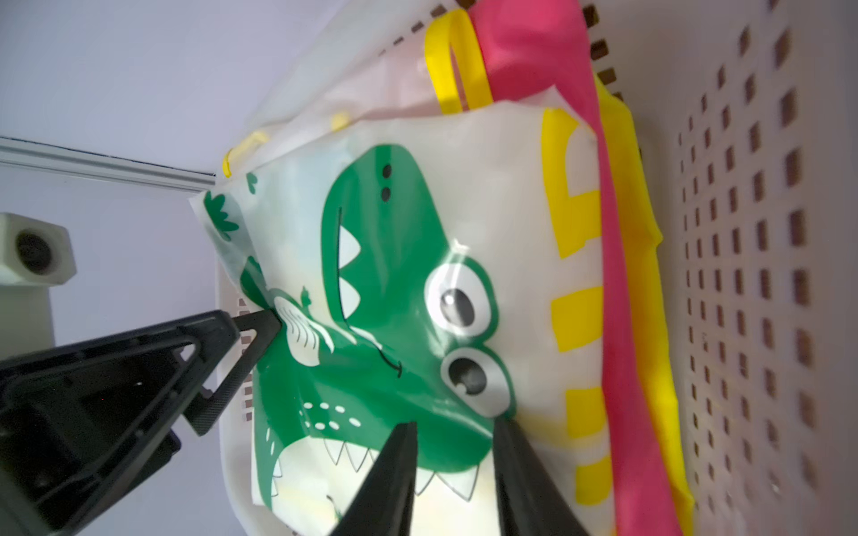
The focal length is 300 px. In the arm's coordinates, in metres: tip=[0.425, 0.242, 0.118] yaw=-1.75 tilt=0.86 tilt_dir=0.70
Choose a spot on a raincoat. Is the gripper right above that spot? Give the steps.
Raincoat: at (510, 185)
Where the gripper would land: (465, 435)
Offset right in the image ≈ 0.022 m
Offset up in the image ≈ 0.071 m
Image right, in the arm's axes = (cos(yaw), sin(yaw)) = (cos(-1.75), sin(-1.75)) = (-0.178, -0.984)
Image up, in the arm's axes = (-sin(yaw), cos(yaw)) = (0.984, -0.178)
Move = offset right * image right + offset up * image up = 0.022 * (-0.178, -0.984) + 0.071 * (0.984, -0.178) = (0.066, -0.034) m
Target = tip + move = (0.425, 0.242) + (0.066, -0.034) = (0.491, 0.208) m
Distance to move = sqrt(0.066^2 + (-0.034)^2) = 0.074 m
Lined up (within 0.02 m)? 0.074 >= 0.02, so no
